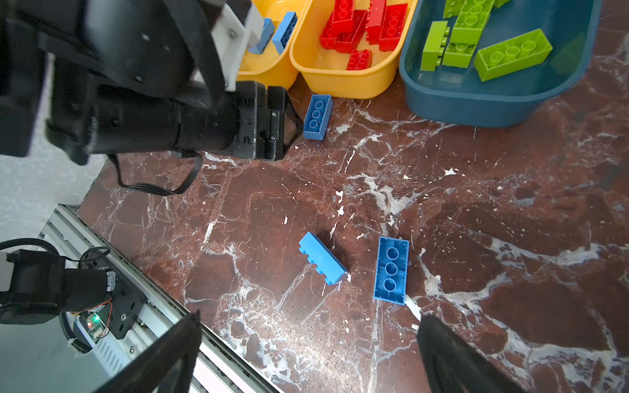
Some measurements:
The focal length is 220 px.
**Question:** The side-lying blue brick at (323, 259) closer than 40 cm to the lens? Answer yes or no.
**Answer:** Yes

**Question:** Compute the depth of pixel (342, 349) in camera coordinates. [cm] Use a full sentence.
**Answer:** The estimated depth of pixel (342, 349) from the camera is 25.8 cm.

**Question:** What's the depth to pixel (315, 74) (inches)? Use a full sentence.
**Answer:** From the viewpoint of this photo, pixel (315, 74) is 12.3 in away.

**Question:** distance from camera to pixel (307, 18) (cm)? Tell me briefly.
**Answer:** Pixel (307, 18) is at a depth of 35.3 cm.

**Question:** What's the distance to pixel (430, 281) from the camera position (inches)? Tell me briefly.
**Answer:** Pixel (430, 281) is at a depth of 9.8 in.

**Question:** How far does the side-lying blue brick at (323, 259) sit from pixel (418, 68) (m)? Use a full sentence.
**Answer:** In the real scene, pixel (418, 68) and the side-lying blue brick at (323, 259) are separated by 0.288 m, point to point.

